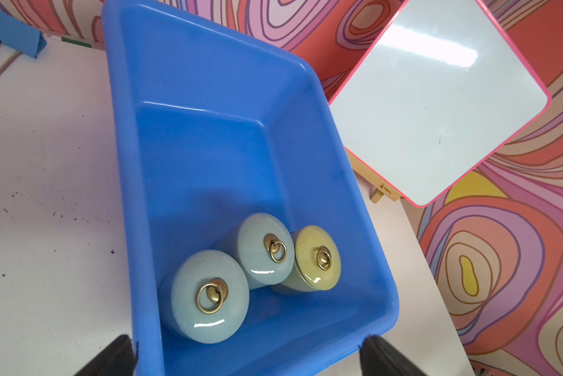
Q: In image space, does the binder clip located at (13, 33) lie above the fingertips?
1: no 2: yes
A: 2
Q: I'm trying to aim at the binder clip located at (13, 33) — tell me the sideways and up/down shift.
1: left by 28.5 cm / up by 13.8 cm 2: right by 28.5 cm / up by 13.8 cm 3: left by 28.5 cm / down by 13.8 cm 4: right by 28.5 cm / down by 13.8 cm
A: 1
